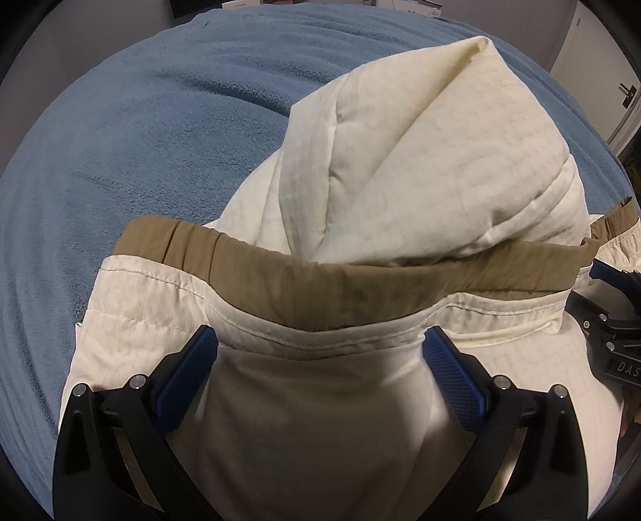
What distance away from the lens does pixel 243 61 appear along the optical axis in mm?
192

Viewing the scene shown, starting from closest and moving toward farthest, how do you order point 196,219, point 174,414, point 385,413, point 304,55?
point 174,414 → point 385,413 → point 196,219 → point 304,55

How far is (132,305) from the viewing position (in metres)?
0.10

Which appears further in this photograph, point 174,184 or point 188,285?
point 174,184

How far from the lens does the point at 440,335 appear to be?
0.09 m

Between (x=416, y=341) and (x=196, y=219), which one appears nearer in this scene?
(x=416, y=341)

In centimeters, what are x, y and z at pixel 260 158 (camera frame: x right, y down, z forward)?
(-4.0, -6.9, 14.9)

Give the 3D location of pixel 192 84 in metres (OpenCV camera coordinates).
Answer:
(-0.137, -0.189, 0.182)

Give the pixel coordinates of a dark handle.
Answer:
(629, 93)

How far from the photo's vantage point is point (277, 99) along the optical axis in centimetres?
16.8

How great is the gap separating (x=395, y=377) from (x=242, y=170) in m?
0.15

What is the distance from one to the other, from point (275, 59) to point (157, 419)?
11.67 inches

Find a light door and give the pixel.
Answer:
(597, 60)

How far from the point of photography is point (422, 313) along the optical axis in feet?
0.34

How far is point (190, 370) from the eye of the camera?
8.1 centimetres

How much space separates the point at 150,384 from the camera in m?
0.06

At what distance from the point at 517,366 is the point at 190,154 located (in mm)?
255

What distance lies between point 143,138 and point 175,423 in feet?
0.73

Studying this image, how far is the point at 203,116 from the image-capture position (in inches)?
6.46
